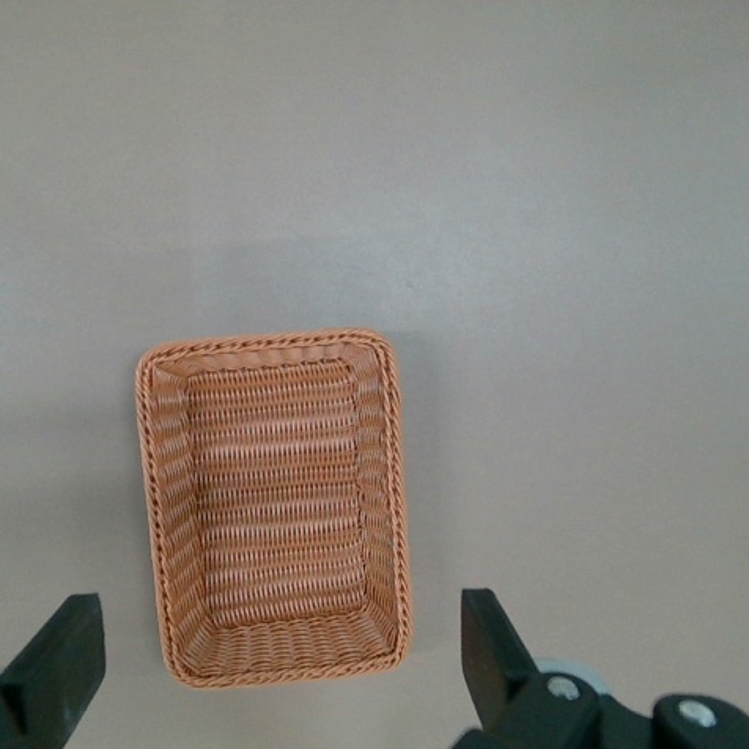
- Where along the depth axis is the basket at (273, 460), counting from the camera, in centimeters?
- Estimated at 63.5 cm.
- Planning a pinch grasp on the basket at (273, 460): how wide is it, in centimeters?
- Just about 24.4 cm.
